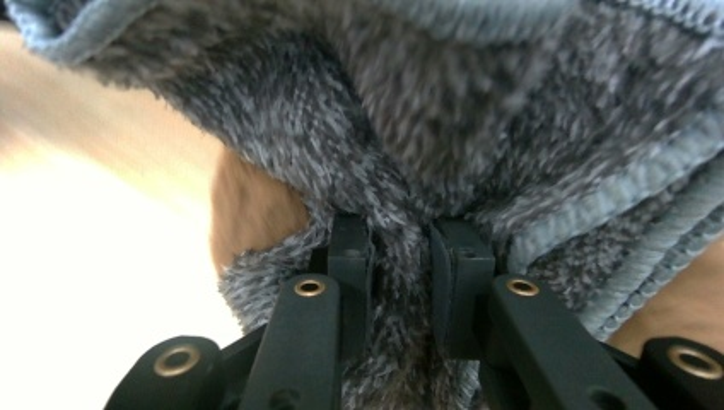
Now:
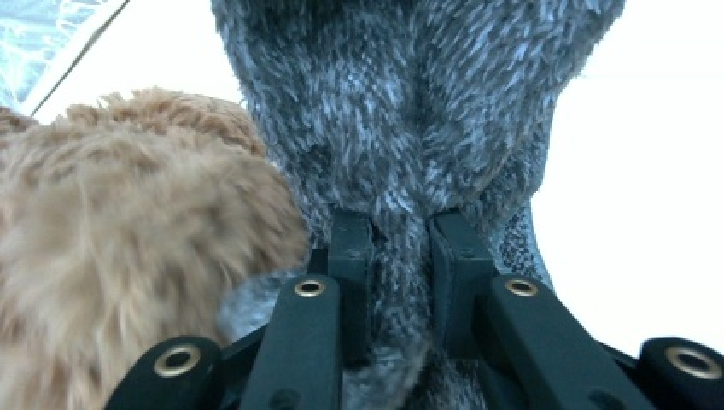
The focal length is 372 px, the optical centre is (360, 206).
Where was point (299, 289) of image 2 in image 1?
on the gripper
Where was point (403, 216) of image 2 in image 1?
moved
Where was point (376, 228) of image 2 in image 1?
moved
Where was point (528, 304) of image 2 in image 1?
on the gripper
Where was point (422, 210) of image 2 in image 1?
moved
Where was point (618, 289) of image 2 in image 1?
out of view
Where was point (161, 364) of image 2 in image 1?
on the gripper
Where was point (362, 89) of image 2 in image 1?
moved
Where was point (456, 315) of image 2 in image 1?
on the gripper
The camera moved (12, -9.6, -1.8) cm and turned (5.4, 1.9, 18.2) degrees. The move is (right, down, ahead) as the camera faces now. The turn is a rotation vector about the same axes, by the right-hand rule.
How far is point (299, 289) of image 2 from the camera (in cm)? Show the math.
Match in image 1: it moves with the camera, so can't triangulate
Depth by eye ≈ 7.2 cm
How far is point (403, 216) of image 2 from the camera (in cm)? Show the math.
Match in image 1: it moved, so can't triangulate
Depth by eye ≈ 8.7 cm
